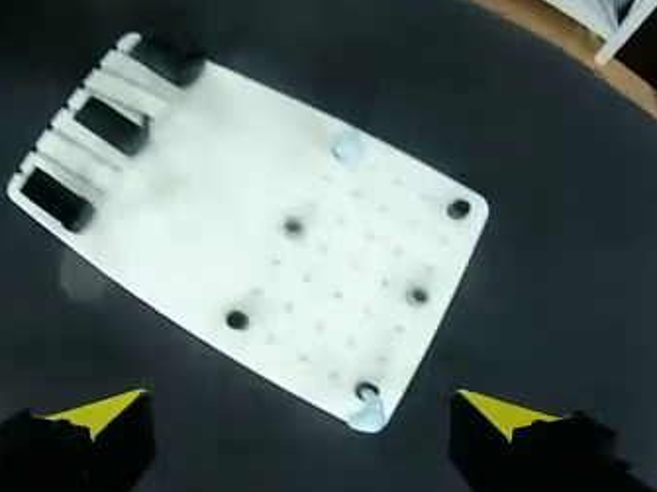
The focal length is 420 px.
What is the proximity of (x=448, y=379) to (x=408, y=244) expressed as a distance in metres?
0.083

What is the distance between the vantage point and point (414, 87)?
0.275m

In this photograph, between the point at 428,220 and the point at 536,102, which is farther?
the point at 536,102

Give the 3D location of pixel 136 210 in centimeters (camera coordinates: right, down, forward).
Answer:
(-11.7, -2.2, 23.5)

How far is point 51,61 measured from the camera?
0.884 ft

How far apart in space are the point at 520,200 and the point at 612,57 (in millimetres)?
1635

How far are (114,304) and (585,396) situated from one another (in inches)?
12.15

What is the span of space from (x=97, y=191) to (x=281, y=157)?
12.1cm

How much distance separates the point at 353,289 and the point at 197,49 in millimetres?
175

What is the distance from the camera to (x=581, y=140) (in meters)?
0.275

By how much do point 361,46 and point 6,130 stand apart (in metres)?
0.290

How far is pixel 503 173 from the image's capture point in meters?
0.261

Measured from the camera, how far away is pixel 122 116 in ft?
0.758

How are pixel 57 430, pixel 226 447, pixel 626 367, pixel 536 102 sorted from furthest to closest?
1. pixel 536 102
2. pixel 626 367
3. pixel 226 447
4. pixel 57 430

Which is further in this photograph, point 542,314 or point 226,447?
point 542,314

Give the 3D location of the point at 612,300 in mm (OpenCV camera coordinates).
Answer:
(203, 38, 244)

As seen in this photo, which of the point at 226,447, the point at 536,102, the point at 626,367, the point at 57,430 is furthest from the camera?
the point at 536,102

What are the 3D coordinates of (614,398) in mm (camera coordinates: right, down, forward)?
(203, 106, 227)

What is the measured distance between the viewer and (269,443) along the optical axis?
0.212m

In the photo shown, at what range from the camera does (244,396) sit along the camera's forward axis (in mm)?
218

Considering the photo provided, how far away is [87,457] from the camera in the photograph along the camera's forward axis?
0.202 feet

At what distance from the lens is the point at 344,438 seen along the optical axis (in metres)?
0.215
